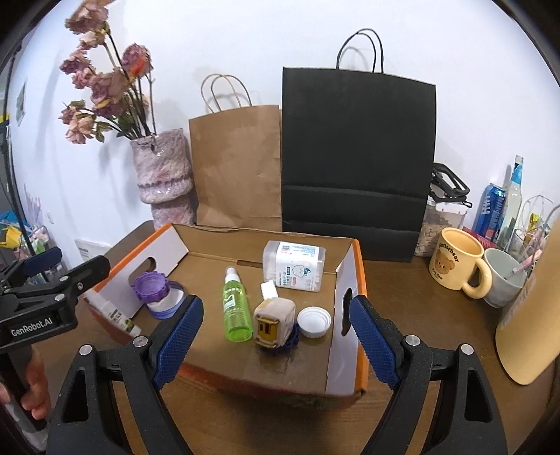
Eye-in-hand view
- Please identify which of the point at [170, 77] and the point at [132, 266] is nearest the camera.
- The point at [132, 266].
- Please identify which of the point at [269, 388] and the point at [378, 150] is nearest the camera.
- The point at [269, 388].
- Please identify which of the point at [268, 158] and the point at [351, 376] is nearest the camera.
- The point at [351, 376].
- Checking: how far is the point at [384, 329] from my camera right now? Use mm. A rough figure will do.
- Approximately 77 millimetres.
